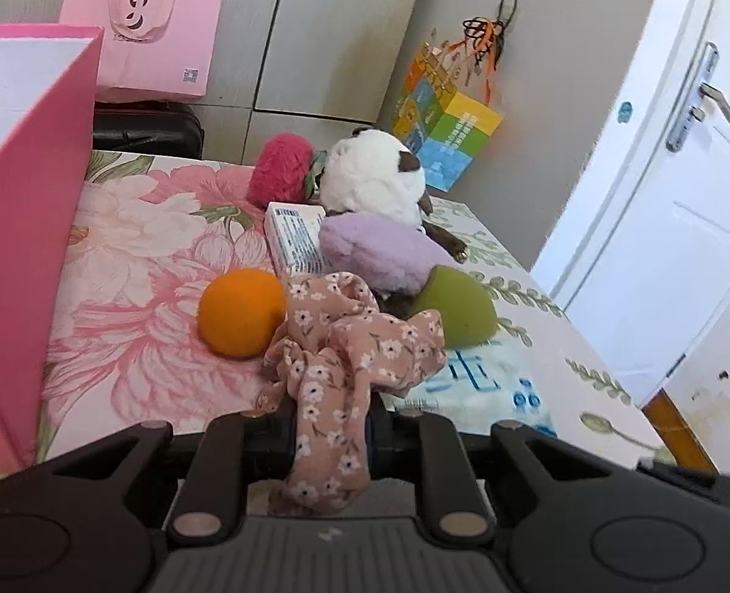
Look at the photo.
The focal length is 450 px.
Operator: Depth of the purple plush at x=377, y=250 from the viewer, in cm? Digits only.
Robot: 22.4
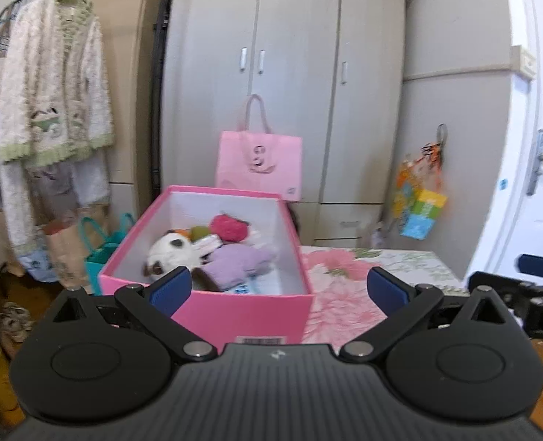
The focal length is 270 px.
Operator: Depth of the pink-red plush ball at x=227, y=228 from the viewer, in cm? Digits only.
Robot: 42.7
